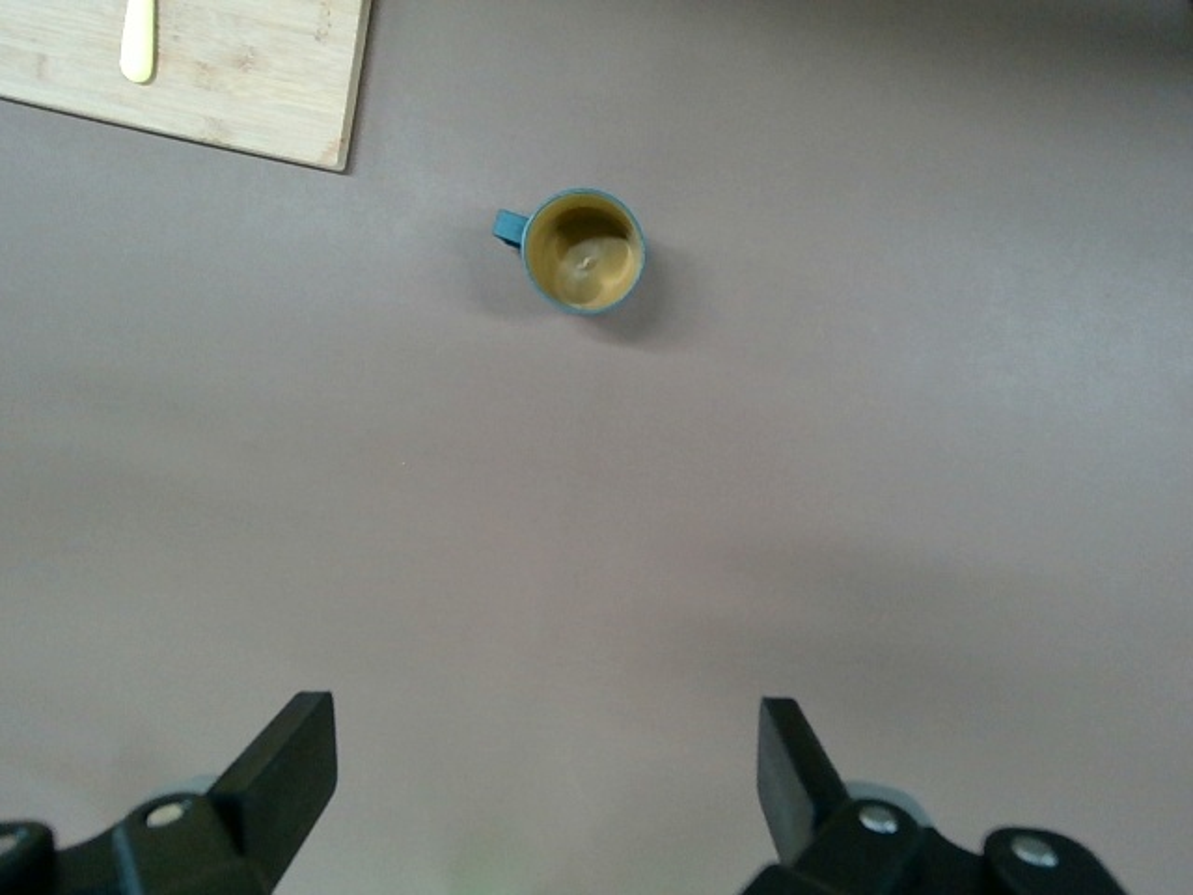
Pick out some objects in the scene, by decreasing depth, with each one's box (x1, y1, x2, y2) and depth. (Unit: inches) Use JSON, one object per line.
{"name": "blue mug", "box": [492, 188, 645, 315], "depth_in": 21.7}
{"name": "wooden cutting board", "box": [0, 0, 371, 170], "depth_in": 21.4}

